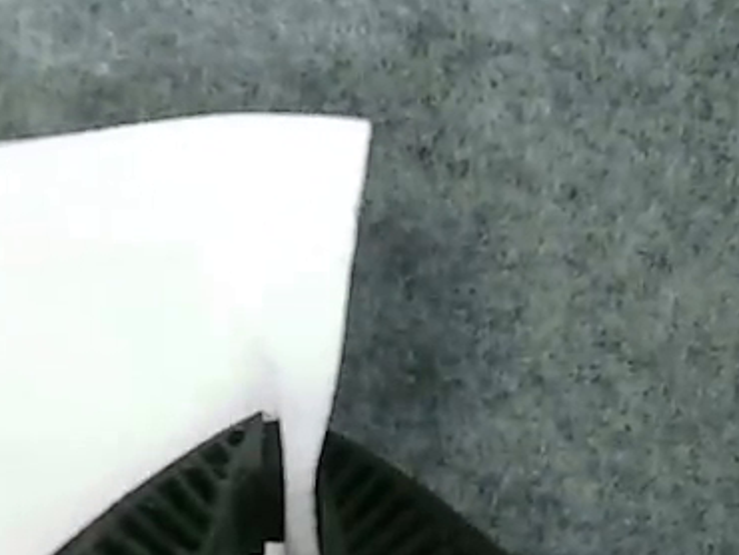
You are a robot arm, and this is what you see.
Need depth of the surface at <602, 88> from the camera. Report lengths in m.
0.153
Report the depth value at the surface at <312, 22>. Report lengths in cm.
14.4
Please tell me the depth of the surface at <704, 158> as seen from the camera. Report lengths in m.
0.156
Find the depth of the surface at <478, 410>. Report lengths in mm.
151
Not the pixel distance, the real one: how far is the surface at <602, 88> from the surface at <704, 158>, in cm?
2.2
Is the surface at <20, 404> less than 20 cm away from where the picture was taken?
Yes
